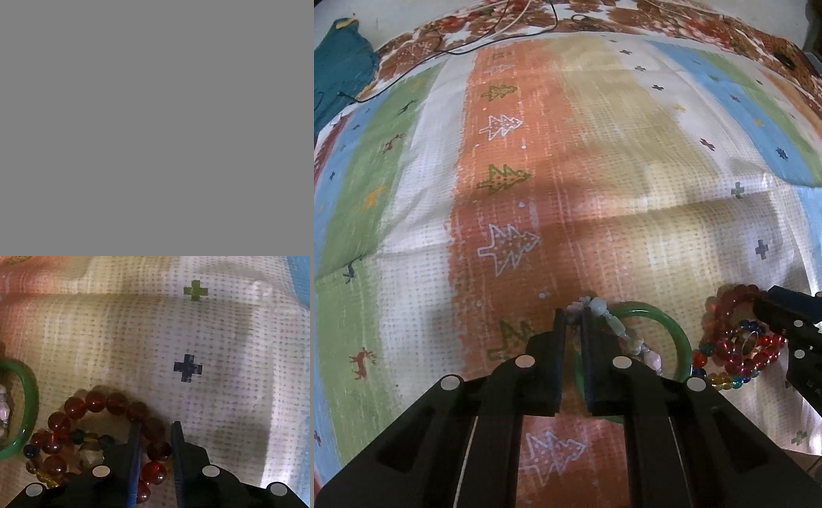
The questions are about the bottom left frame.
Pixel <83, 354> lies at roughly 5.3 in from the camera.
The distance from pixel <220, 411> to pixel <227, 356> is 1.3 in.
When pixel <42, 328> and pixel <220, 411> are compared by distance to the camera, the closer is pixel <220, 411>.
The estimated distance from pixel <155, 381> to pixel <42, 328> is 3.6 in.
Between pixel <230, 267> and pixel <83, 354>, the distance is 4.9 in.
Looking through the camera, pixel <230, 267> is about 5.7 in away.
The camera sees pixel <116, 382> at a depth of 5.0 in.
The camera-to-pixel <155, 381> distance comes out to 4.9 in.
